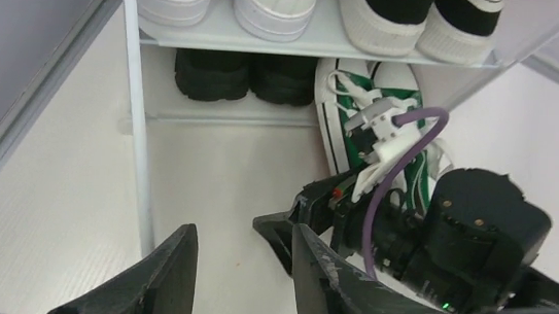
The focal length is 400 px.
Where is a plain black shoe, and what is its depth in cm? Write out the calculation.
Position in the image: (208, 74)
Opposite edges: (175, 75), (248, 75)
Size in pixels = 248 - 175 = 73 px
Actual size ≈ 8.8 cm
Distance = focal length * actual size / size in pixels = 400 * 8.8 / 73 = 48.2 cm
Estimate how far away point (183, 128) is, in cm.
50.2
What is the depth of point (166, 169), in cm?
48.2
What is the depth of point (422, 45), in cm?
41.2
